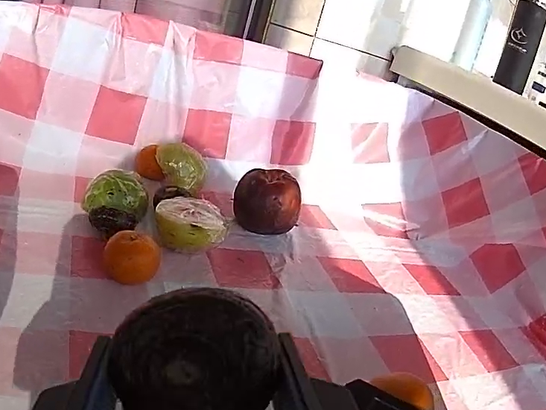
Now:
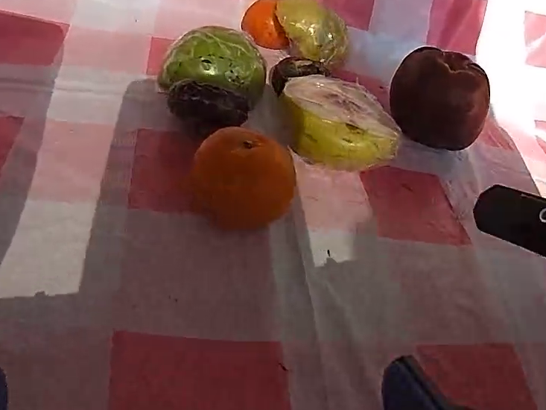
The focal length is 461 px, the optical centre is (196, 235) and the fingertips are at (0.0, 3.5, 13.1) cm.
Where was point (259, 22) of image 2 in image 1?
[145, 163]
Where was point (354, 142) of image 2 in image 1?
[196, 234]
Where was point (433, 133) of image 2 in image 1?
[260, 225]
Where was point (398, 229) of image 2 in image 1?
[231, 282]
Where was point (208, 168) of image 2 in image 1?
[112, 253]
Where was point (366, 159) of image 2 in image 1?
[204, 243]
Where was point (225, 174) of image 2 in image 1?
[121, 256]
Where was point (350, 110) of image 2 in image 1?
[196, 217]
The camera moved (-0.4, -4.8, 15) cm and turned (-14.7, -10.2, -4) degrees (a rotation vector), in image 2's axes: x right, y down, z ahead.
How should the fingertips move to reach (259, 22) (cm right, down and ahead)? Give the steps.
In image 1: (145, 163)
Lens distortion: too large to triangulate
Depth ≈ 29.4 cm
Right of the camera ≈ 4.4 cm
Down from the camera ≈ -14.8 cm
From the fingertips = (right, down, depth) − fingertips = (4.4, -14.8, 29.4) − (0.0, 3.5, 13.1) = (4.4, -18.3, 16.3) cm
If I closed now, would that point be between the fingertips? no
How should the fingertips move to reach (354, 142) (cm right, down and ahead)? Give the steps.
In image 1: (196, 234)
Lens distortion: too large to triangulate
Depth ≈ 19.2 cm
Right of the camera ≈ 7.0 cm
Down from the camera ≈ -4.1 cm
From the fingertips = (right, down, depth) − fingertips = (7.0, -4.1, 19.2) − (0.0, 3.5, 13.1) = (7.0, -7.6, 6.1) cm
If I closed now, would that point be between the fingertips? no
